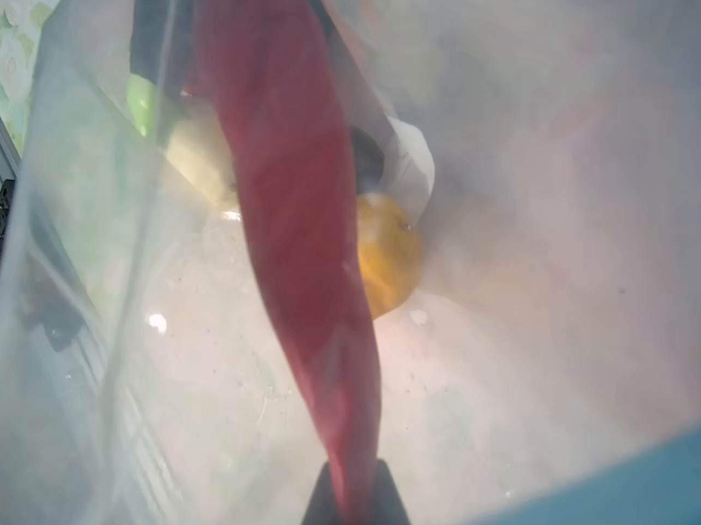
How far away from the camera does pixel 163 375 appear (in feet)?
1.148

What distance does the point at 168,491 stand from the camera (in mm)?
356

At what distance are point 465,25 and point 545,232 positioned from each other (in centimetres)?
11.6

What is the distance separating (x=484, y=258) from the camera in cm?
21.3

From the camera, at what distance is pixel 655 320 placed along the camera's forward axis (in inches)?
7.09

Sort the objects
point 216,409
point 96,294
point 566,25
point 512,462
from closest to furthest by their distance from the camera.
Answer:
point 566,25
point 512,462
point 216,409
point 96,294

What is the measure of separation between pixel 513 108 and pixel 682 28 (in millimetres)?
72

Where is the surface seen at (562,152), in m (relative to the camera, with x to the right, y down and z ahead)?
(0.110, -0.053, 0.191)

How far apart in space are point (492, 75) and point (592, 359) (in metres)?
0.152

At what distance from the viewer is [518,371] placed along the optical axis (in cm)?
21.0

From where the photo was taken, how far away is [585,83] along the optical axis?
18.5cm

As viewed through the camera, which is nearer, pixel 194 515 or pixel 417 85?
pixel 417 85

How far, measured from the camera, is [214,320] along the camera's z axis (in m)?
0.314

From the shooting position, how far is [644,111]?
17.6 cm

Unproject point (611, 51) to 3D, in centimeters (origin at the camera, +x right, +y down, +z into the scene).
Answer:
(12.6, -9.6, 17.9)

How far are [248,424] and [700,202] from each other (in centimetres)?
32.2

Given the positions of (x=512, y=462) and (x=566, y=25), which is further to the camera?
(x=512, y=462)

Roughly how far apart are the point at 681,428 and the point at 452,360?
11.2 cm

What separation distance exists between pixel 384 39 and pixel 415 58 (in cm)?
2.4

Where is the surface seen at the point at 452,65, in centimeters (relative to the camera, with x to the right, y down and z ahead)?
(5.8, -10.5, 21.2)

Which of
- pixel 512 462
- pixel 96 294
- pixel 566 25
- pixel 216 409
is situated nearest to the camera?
pixel 566 25

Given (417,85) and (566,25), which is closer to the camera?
(566,25)

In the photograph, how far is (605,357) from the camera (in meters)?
0.191
